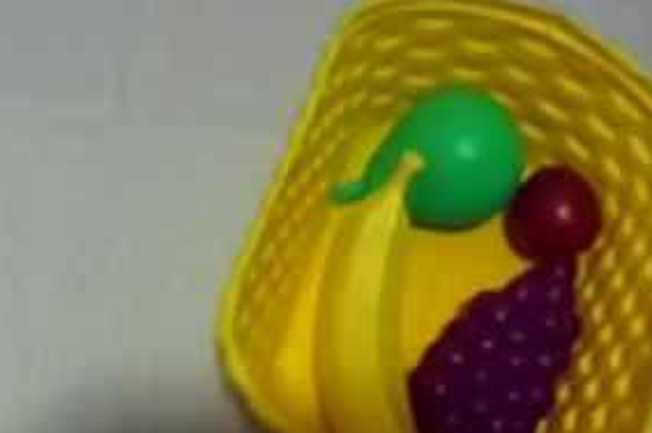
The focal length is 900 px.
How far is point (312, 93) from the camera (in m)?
0.335
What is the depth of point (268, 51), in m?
0.463
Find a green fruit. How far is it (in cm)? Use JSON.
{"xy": [455, 127], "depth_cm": 39.6}
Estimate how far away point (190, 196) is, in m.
0.437
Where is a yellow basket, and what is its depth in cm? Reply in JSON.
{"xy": [429, 38], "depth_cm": 39.0}
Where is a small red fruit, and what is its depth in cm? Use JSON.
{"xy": [551, 224], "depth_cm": 41.0}
